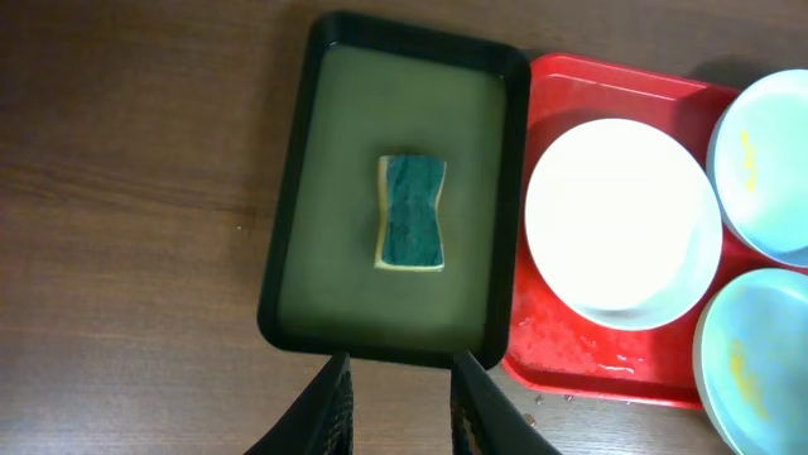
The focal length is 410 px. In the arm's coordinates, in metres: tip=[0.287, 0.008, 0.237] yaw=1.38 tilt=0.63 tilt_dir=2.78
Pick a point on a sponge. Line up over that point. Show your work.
Sponge: pixel (410, 172)
Where the gripper would land: (366, 318)
Gap right in the picture ≈ 0.032 m
Gap up in the picture ≈ 0.116 m
Picture right, in the arm's axes = (cos(yaw), sin(yaw)) = (cos(1.38), sin(1.38)) = (0.190, 0.982)
Picture up, in the arm's axes = (-sin(yaw), cos(yaw)) = (-0.982, 0.190)
Move = gap right * picture right + gap up * picture up = 0.032 * (0.190, 0.982) + 0.116 * (-0.982, 0.190) = (-0.108, 0.053) m
New position = tip + move = (0.287, 0.008) + (-0.108, 0.053) = (0.179, 0.061) m
Length of the move = sqrt((-0.108)^2 + 0.053^2) = 0.120 m
Lined up to begin with (within 0.02 m)? 0.120 >= 0.02, so no
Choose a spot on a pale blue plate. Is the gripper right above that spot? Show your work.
Pale blue plate: pixel (750, 346)
Where the gripper would land: (366, 318)
Gap right in the picture ≈ 0.350 m
Gap up in the picture ≈ -0.026 m
Picture right, in the arm's axes = (cos(yaw), sin(yaw)) = (cos(1.38), sin(1.38)) = (0.190, 0.982)
Picture up, in the arm's axes = (-sin(yaw), cos(yaw)) = (-0.982, 0.190)
Move = gap right * picture right + gap up * picture up = 0.350 * (0.190, 0.982) + (-0.026) * (-0.982, 0.190) = (0.092, 0.339) m
New position = tip + move = (0.287, 0.008) + (0.092, 0.339) = (0.379, 0.347) m
Length of the move = sqrt(0.092^2 + 0.339^2) = 0.351 m
Lined up (within 0.02 m)? 0.351 >= 0.02, so no
